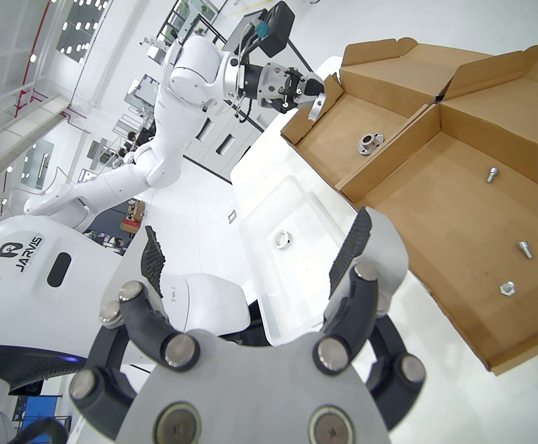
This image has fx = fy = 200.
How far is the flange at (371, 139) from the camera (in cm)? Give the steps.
True size ≈ 5.8 cm
Opposite edges: (359, 152), (379, 133)
Size in the image = √((379 − 359)² + (152 − 133)²) = 28 px
Depth = focal length × true size ÷ size in the image = 200 × 5.8 ÷ 28 = 41.4 cm
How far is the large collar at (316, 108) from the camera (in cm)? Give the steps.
True size ≈ 5.1 cm
Opposite edges: (311, 120), (323, 93)
Size in the image = √((323 − 311)² + (120 − 93)²) = 30 px
Depth = focal length × true size ÷ size in the image = 200 × 5.1 ÷ 30 = 34.0 cm
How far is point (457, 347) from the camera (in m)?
0.235
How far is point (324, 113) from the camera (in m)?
0.593
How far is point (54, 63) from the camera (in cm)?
439.3
